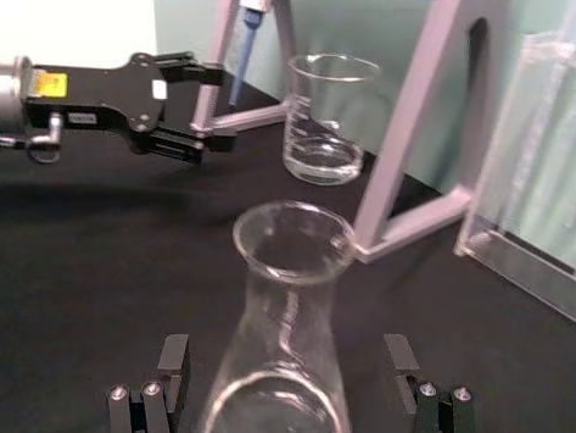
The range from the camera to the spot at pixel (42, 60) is 36.4in.
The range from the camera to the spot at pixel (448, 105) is 18.9in.
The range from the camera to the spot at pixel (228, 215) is 17.4in.
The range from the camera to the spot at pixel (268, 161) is 21.2in.
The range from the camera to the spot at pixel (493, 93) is 15.9in.
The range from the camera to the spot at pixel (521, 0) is 15.6in.
